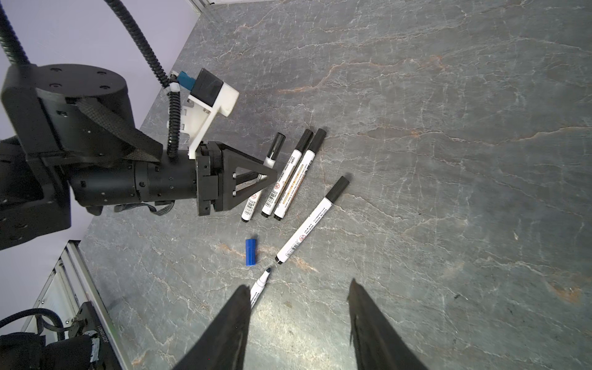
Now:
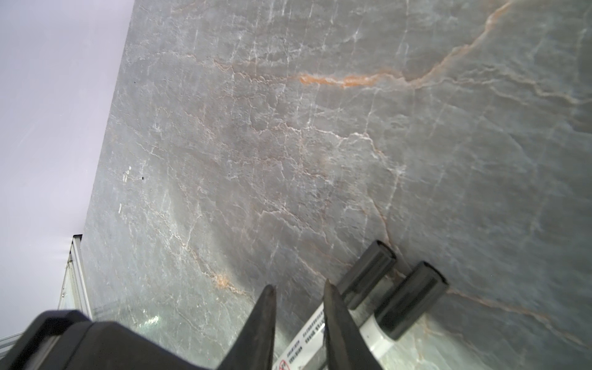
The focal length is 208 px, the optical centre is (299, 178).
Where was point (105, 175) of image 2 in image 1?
hidden
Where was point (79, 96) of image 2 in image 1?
hidden
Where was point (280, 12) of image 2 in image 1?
[268, 71]
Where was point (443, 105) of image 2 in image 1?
[322, 91]
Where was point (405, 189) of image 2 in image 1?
[314, 115]
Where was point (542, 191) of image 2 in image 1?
[343, 105]
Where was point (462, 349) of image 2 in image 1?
[332, 151]
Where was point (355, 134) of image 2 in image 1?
[298, 104]
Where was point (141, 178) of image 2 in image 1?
hidden
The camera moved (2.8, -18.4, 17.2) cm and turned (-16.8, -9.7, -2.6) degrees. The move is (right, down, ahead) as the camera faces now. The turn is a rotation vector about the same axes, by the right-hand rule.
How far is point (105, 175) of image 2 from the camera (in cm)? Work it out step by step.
Match in image 1: hidden, so can't triangulate
Depth by eye ~ 38.7 cm
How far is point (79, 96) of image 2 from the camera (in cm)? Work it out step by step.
Match in image 1: hidden, so can't triangulate
Depth by eye ~ 37.5 cm
